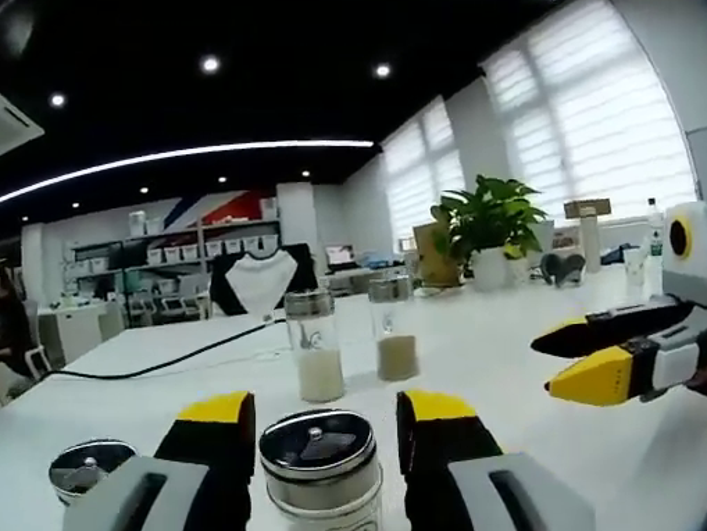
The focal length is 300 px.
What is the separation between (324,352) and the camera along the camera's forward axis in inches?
11.69

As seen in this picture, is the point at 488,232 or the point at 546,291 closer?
the point at 546,291

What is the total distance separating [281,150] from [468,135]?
3175 mm

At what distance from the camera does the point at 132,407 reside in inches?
10.10

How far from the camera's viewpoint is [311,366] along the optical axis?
293 millimetres

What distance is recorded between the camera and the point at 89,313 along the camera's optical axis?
221.4 centimetres

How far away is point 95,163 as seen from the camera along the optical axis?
9.343ft

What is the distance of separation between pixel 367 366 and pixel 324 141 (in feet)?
12.728

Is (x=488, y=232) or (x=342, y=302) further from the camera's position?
(x=342, y=302)

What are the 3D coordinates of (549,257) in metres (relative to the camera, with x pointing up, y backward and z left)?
(0.023, -0.748, -0.601)

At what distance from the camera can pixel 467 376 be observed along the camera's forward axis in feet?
1.019

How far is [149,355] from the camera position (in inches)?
19.86

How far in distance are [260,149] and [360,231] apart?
2.347 m

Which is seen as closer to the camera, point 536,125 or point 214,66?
point 214,66

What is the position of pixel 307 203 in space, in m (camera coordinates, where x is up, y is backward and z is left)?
(1.175, -5.412, 0.860)

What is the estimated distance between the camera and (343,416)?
10.6 cm

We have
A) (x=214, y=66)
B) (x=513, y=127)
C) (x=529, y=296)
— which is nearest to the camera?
(x=529, y=296)

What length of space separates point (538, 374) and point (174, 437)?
33.5cm

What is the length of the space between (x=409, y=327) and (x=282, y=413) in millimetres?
175

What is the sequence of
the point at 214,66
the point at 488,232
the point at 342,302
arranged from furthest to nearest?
the point at 214,66 > the point at 342,302 > the point at 488,232

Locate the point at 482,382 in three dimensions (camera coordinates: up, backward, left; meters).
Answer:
(-0.129, -0.283, -0.145)

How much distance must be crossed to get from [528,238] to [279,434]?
0.959 metres

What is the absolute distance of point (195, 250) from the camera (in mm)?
4529
